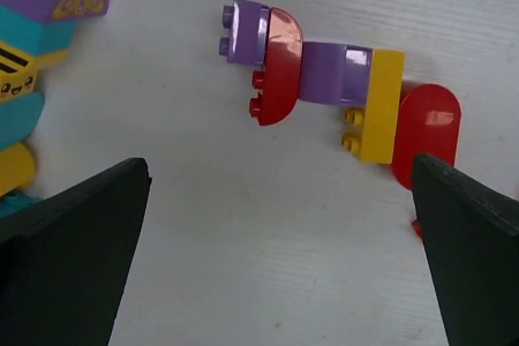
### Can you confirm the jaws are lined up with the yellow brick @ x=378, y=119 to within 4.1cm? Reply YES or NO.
NO

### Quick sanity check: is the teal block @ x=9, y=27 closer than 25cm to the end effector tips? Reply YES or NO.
YES

